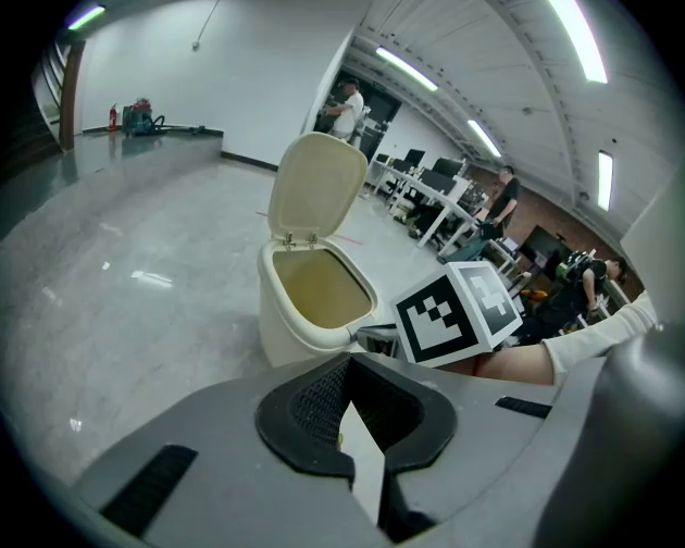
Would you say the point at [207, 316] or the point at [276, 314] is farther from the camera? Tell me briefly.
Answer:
The more distant is the point at [207, 316].
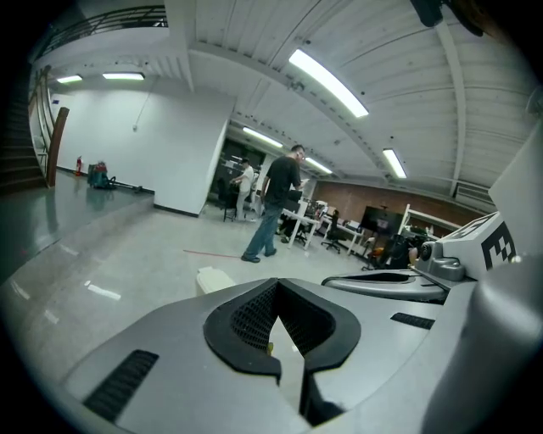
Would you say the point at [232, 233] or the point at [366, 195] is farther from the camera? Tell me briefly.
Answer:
The more distant is the point at [366, 195].
